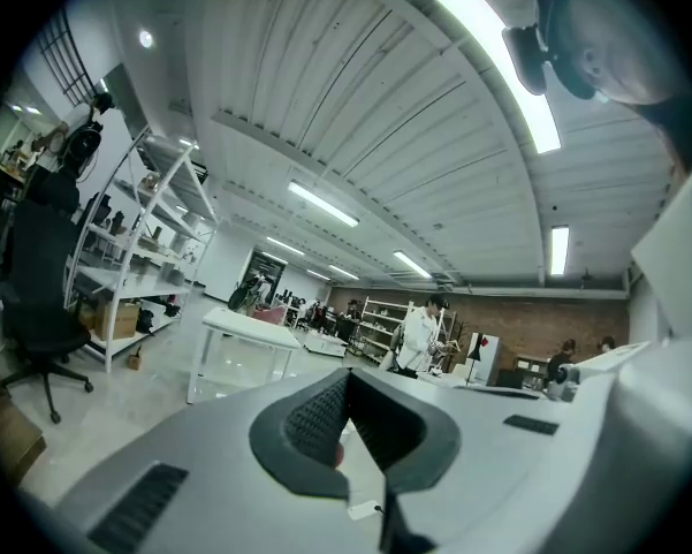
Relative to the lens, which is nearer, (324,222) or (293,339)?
(293,339)

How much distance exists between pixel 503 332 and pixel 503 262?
1544 millimetres

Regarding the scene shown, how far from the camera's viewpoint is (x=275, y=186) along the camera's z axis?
9.973 feet

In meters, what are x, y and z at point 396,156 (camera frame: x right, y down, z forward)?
(0.586, -1.413, 1.749)

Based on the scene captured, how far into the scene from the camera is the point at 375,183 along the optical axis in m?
2.298

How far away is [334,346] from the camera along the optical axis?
13.885ft

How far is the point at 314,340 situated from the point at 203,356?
2794mm

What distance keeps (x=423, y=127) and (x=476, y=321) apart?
13.416ft

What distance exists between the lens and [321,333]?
4413 mm

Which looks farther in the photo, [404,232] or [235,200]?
[235,200]

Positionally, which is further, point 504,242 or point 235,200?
point 235,200

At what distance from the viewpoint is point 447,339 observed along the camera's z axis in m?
3.771

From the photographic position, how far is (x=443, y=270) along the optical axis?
3.577 m

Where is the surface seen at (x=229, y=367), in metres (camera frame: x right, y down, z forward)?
(-1.501, 1.167, 1.839)

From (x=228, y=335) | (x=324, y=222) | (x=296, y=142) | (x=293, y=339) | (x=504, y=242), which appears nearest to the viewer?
(x=293, y=339)

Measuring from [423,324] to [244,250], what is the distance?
19.630 feet

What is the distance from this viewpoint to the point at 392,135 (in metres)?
1.512

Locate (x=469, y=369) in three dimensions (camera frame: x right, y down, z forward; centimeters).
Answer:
(232.5, 173.5, 263.0)

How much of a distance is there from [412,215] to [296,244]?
149.42 inches

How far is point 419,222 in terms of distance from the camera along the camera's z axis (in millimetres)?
2771

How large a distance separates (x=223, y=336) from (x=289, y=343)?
7.681ft

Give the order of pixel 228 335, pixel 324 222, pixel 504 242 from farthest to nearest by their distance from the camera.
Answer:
pixel 324 222, pixel 228 335, pixel 504 242

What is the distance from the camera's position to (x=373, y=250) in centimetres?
448.6
